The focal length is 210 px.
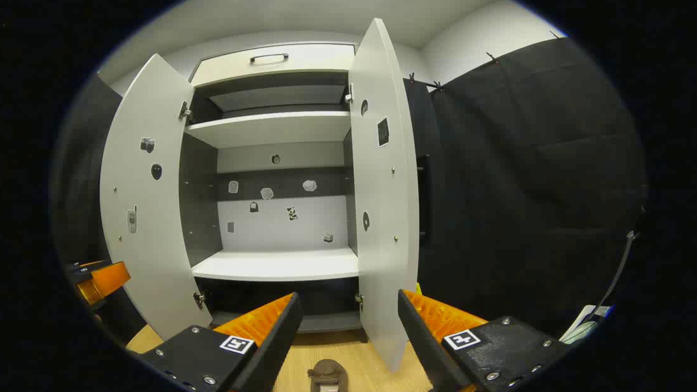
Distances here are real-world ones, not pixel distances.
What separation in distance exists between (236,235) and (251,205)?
0.158 metres

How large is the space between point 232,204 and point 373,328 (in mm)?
706

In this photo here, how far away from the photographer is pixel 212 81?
17.14 inches

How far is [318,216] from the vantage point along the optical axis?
778 mm

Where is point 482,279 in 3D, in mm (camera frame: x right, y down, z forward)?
(773, 541, 869)

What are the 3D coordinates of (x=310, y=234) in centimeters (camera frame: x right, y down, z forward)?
(-14.9, 17.4, 77.2)

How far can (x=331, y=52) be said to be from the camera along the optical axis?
1.651 ft

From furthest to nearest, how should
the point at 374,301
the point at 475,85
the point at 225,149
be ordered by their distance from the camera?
the point at 475,85, the point at 225,149, the point at 374,301

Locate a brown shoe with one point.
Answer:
(327,384)

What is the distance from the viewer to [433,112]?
118.2 cm

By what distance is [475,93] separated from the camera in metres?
0.906

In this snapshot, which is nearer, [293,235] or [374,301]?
[374,301]

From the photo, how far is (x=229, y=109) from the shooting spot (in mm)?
667

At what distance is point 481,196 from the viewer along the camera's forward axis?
94.9cm

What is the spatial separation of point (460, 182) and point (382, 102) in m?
1.017

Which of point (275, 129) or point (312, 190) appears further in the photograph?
point (312, 190)

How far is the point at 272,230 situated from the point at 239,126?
1.514 ft

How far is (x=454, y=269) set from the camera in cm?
106.5
